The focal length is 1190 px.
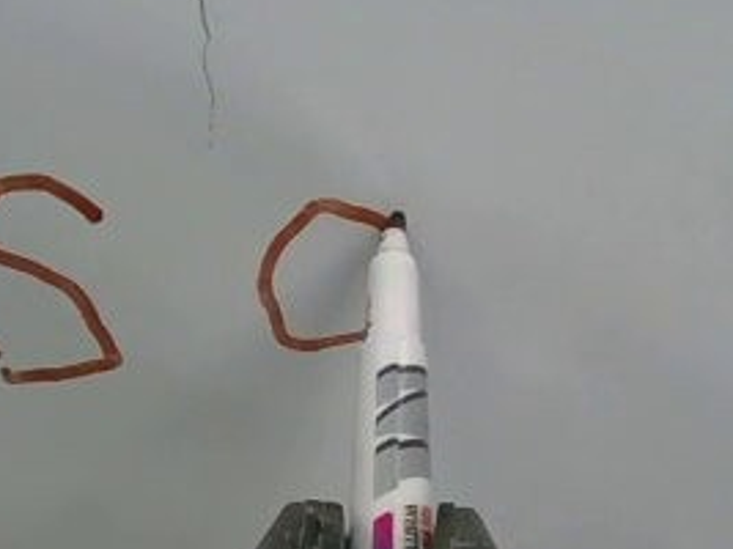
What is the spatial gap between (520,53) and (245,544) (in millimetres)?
109

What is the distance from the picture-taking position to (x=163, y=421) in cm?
21.6

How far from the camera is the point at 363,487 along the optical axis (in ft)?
0.479

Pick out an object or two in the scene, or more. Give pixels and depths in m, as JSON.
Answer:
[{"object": "white marker", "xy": [399, 402], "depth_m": 0.156}]

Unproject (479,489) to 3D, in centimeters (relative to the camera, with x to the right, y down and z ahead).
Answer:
(2.2, 4.2, 23.1)

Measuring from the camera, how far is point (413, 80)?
0.618ft

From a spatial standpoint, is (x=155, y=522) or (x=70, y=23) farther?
(x=155, y=522)

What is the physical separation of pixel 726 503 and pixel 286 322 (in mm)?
101

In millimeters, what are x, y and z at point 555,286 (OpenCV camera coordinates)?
(34, 2, 209)

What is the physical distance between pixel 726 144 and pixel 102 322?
10.9cm

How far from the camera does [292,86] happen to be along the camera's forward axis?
0.187m

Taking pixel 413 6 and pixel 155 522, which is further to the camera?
pixel 155 522

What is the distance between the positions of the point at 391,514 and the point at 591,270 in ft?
0.278

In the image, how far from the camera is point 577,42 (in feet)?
0.616

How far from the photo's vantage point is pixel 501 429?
224 millimetres

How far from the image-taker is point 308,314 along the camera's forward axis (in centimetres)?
20.8

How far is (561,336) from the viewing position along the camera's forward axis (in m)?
0.214
